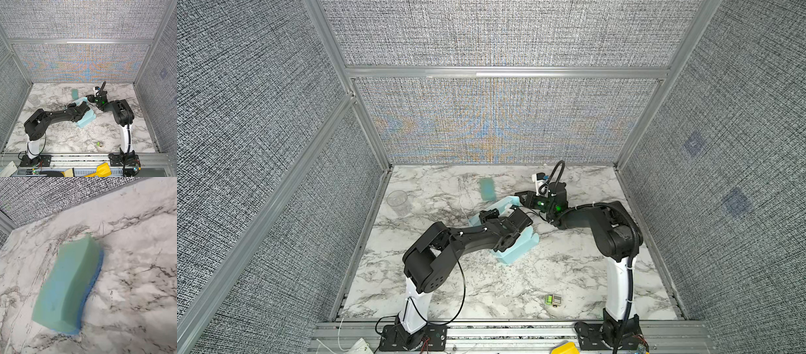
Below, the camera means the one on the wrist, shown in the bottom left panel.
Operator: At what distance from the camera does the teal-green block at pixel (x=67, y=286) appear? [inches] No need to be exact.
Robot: It's 9 in away.
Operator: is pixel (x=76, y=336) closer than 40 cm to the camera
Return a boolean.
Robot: True
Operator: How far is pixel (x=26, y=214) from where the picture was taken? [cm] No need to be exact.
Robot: Around 63 cm.
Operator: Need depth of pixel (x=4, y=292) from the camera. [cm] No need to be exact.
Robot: Maybe 44 cm.
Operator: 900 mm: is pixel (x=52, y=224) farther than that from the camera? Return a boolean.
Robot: False
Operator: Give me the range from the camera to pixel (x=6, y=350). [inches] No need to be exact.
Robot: Pixel (x=6, y=350) sits about 12 in away.
